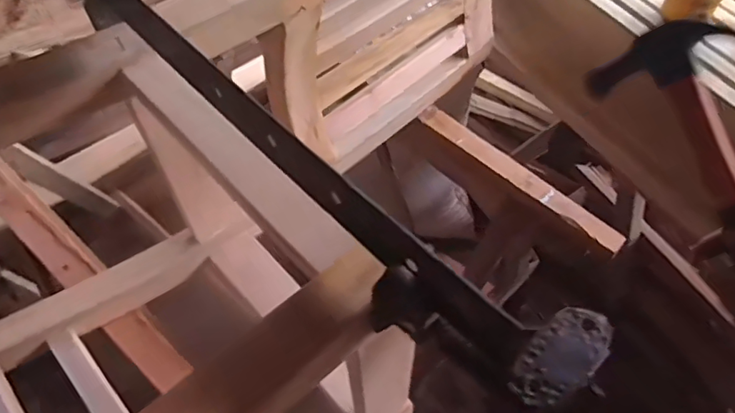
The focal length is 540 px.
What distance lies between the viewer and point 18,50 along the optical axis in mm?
2221

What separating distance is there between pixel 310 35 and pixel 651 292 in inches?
46.47

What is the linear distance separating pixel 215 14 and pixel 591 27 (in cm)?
81.7

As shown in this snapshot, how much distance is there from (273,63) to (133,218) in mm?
945

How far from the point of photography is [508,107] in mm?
1816

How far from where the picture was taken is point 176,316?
95.1 centimetres

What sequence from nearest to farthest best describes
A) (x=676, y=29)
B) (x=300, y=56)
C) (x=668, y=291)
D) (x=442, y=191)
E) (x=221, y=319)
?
1. (x=676, y=29)
2. (x=300, y=56)
3. (x=221, y=319)
4. (x=668, y=291)
5. (x=442, y=191)

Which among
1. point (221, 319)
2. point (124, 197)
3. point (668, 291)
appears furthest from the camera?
point (124, 197)

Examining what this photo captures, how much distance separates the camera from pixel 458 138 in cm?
102.5

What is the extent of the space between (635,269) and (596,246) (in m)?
0.632

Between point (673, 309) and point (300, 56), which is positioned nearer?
point (300, 56)

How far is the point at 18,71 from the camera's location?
1.698 feet

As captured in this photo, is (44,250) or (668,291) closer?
(44,250)

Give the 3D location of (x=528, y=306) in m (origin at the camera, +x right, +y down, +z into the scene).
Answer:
(0.523, 0.321, 1.718)

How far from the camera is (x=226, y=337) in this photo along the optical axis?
96.3cm

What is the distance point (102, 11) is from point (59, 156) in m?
0.999

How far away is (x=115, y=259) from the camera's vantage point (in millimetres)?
1503

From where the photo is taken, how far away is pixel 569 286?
1.513 meters

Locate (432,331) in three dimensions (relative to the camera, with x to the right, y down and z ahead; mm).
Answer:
(185, 350, 1512)

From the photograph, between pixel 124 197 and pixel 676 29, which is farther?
pixel 124 197

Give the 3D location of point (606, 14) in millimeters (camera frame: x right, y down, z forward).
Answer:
(479, -383, 1066)

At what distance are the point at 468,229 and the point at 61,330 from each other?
129.4 cm

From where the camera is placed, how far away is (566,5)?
44.94 inches
